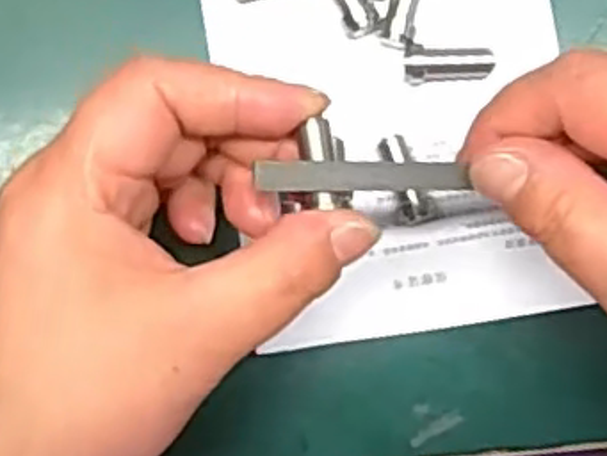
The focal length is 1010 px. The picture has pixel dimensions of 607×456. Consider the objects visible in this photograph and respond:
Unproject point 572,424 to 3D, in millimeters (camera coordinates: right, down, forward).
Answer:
(79, 58, 305)

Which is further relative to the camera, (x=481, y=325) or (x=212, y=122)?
(x=481, y=325)

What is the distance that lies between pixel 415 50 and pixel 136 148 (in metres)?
0.10

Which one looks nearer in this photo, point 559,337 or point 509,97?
point 509,97

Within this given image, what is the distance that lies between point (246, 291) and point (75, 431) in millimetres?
50

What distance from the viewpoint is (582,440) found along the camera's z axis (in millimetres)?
305

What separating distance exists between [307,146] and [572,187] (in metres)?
0.06

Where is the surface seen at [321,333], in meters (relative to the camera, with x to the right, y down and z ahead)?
(0.005, 0.032, 0.306)

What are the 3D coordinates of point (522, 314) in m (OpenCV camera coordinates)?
(0.065, 0.026, 0.304)

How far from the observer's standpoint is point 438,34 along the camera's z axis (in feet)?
0.99

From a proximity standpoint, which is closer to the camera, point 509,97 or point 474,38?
point 509,97

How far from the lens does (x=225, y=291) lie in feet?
0.77

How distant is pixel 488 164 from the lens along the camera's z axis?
0.24 meters

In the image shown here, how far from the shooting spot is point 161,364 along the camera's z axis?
23.0 cm

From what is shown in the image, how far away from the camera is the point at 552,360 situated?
305 mm

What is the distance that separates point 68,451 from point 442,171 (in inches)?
4.28

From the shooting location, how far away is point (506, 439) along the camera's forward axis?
306 millimetres

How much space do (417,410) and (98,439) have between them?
0.11 metres

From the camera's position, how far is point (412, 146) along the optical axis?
0.997 ft

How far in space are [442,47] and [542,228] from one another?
0.09 m

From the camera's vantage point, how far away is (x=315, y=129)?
245 mm
